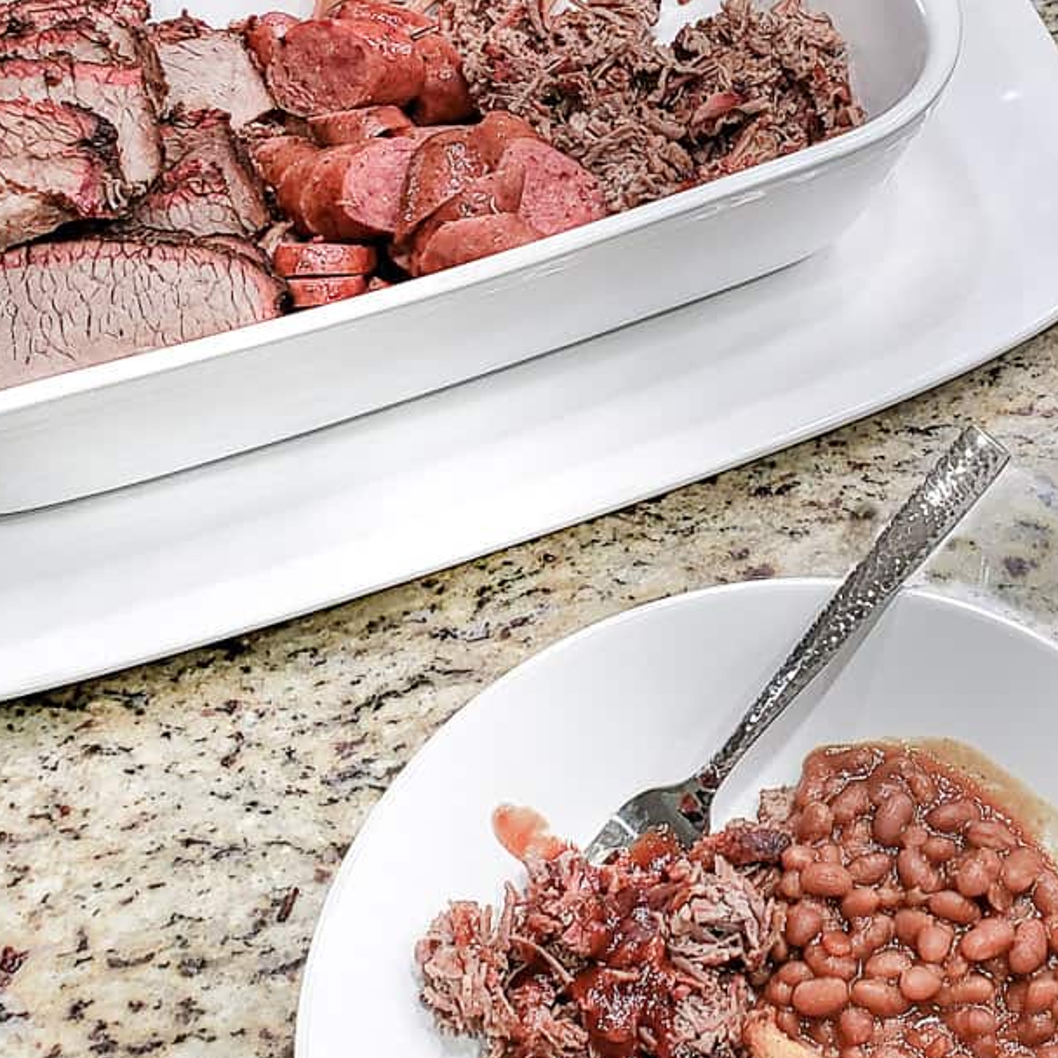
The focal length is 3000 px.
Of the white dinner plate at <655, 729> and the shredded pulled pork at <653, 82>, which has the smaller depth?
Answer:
The white dinner plate is in front.
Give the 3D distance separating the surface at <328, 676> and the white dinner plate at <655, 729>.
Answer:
About 9.6 centimetres, straight-line.
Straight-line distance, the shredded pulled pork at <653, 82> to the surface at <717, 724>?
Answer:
Estimated: 20.7 centimetres.
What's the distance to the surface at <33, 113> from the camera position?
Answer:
Close to 78.5 centimetres.
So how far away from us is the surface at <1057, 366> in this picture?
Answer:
Around 83.2 centimetres.
